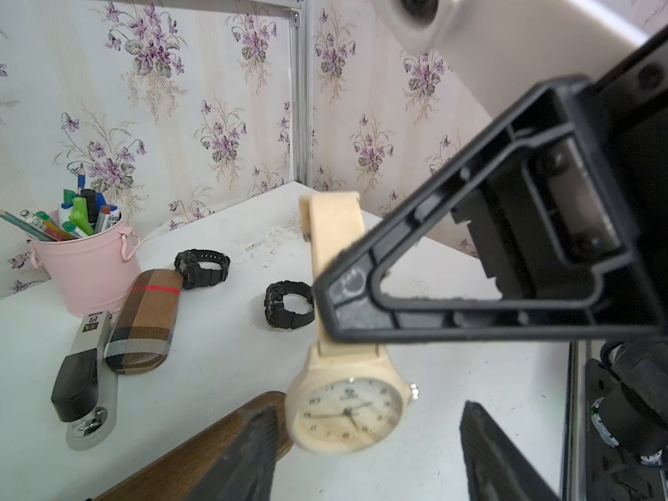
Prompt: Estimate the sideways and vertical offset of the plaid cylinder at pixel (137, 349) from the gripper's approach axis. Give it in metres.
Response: Go 0.270 metres left and 0.169 metres down.

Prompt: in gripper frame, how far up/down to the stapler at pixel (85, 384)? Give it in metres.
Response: The gripper should go 0.150 metres down.

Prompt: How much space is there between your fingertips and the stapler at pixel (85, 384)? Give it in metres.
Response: The gap is 0.337 metres.

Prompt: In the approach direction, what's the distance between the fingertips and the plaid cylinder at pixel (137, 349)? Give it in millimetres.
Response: Still 201 millimetres.

